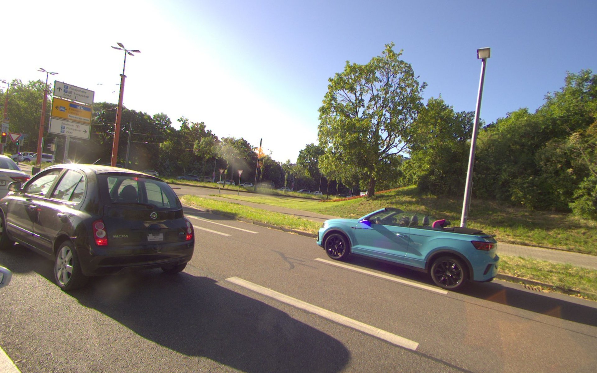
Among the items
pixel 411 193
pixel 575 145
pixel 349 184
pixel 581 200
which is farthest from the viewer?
pixel 349 184

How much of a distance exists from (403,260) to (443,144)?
1597 centimetres

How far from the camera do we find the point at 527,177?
17.8 meters

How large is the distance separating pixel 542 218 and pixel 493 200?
307 centimetres

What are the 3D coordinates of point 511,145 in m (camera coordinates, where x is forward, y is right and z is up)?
(20.64, 14.24, 3.16)

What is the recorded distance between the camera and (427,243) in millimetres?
6530

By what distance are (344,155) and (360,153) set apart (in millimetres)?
2697

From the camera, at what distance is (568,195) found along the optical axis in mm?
16098

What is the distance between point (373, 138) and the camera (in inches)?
783

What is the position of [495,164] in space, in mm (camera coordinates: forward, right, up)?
(19233, 12249, 1817)

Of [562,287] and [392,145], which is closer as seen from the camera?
[562,287]

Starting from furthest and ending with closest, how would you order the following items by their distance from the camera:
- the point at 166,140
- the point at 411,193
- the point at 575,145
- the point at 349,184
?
the point at 166,140 > the point at 349,184 > the point at 411,193 > the point at 575,145

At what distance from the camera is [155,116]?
73.4m

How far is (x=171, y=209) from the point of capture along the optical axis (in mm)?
4495

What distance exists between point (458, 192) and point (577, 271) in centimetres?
1201

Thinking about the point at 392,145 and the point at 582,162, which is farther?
the point at 392,145

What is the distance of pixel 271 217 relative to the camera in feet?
48.2

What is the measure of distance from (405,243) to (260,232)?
5597 mm

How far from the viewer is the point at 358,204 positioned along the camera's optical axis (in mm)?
24179

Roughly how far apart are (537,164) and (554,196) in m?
2.23

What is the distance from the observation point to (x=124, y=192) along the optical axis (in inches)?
192

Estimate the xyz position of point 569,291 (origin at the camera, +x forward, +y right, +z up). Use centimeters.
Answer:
(734, 644, -221)

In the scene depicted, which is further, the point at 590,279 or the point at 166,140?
the point at 166,140
